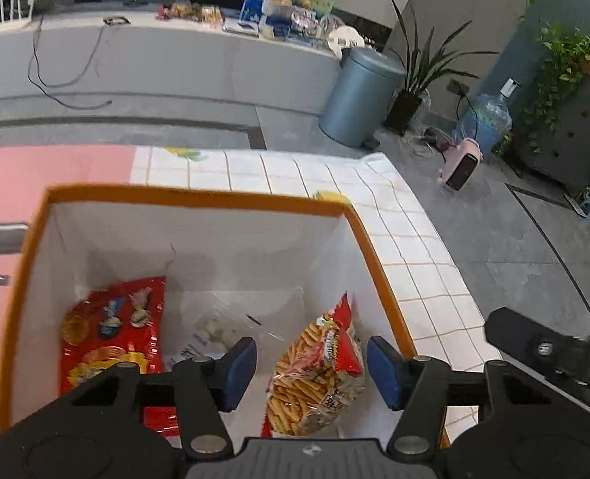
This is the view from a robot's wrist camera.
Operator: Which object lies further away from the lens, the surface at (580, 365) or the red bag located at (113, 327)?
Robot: the red bag located at (113, 327)
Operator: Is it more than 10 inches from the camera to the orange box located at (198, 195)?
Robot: no
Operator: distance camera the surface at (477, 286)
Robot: 41.8 inches
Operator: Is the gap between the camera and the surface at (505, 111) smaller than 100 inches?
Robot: yes
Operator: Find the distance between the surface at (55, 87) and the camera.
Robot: 41.5 inches
